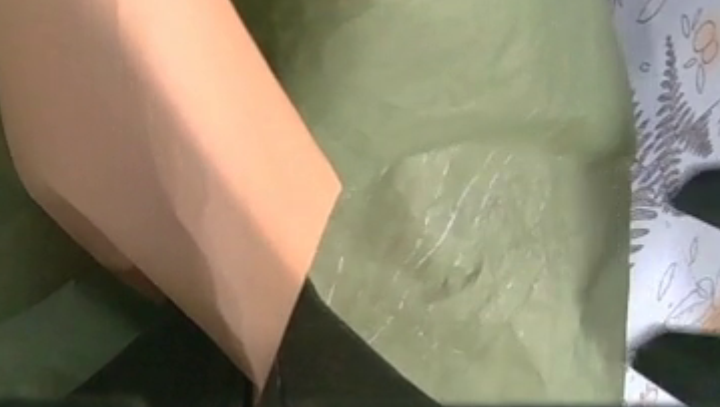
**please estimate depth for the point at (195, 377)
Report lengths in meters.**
0.083 meters.

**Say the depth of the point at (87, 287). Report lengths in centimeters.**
12.7 centimeters.

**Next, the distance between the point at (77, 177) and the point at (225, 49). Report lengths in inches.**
1.0 inches.

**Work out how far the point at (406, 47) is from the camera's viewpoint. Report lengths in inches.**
5.5 inches.

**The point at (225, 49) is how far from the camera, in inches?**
4.3 inches.

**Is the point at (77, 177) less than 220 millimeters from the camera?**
Yes.

